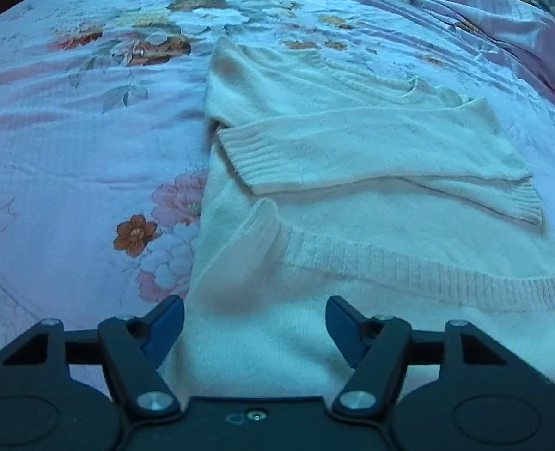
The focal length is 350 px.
**How far from pixel <295, 363> is the ribbed hem at <405, 272>?
1: 0.105 m 2: 0.195 m**
1

**please estimate depth for the ribbed hem at <405, 272>
1: 0.149 m 2: 0.230 m**
2

**What's the distance from my viewpoint to pixel <437, 222>?
1: 0.157 m 2: 0.270 m**
2

**What's the z-distance of pixel <146, 376> from the camera?
1: 0.096 m 2: 0.033 m 3: 0.067 m 4: 0.047 m**
3

**Need to know if pixel <347, 225> is further from the camera than pixel <295, 363>.
1: No 2: Yes**
2

**How far into the scene is pixel <257, 106>, counting from the camera?
1: 0.146 m 2: 0.320 m**
2

